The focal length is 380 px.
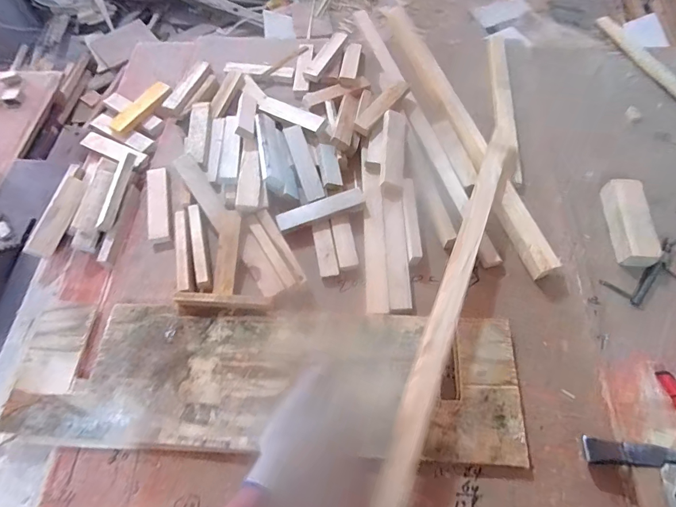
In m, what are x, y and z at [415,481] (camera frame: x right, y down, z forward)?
(0.108, 0.319, 0.534)

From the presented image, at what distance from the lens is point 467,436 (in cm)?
52.9

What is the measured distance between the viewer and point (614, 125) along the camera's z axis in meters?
0.787

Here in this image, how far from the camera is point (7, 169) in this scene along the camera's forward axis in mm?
804

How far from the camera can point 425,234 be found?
0.652 meters

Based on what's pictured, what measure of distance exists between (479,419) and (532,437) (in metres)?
0.080

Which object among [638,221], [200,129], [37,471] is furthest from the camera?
[200,129]

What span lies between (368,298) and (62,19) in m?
2.301

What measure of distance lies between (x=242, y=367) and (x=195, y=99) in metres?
0.579

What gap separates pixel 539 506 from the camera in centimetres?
50.2

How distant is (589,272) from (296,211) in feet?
1.687

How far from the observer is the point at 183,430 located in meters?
0.545

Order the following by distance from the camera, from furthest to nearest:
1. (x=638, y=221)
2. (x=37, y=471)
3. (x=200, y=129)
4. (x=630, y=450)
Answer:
(x=200, y=129)
(x=638, y=221)
(x=37, y=471)
(x=630, y=450)

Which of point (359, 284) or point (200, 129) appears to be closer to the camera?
point (359, 284)

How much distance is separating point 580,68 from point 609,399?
69.7cm

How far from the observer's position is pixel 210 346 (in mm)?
594

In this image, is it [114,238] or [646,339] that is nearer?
[646,339]

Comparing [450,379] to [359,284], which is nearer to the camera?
[450,379]

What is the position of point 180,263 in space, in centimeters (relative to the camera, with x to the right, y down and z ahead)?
(-26.1, 1.7, 63.2)

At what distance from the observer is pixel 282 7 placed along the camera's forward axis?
6.921 feet

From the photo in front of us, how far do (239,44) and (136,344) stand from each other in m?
0.729

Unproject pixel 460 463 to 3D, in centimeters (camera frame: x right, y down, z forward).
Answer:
(16.7, 28.7, 52.2)

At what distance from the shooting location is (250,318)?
611 mm
